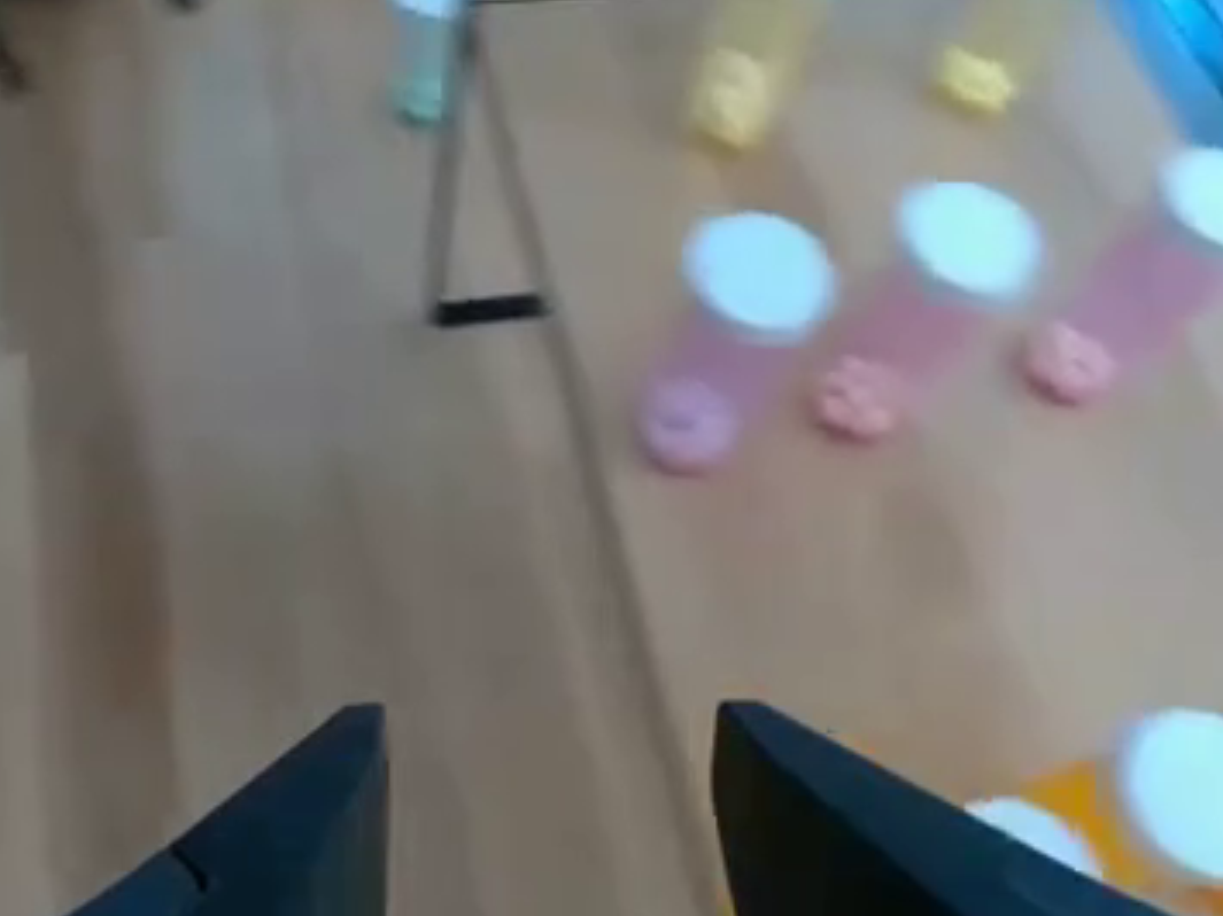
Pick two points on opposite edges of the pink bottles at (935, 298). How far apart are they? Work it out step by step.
Physical span ≈ 6.3 cm
Edges: (859, 439), (995, 191)
Span in the image = √((995 − 859)² + (439 − 191)²) = 283 px
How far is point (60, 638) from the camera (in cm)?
38.0
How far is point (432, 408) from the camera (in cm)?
42.9
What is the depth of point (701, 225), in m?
0.29
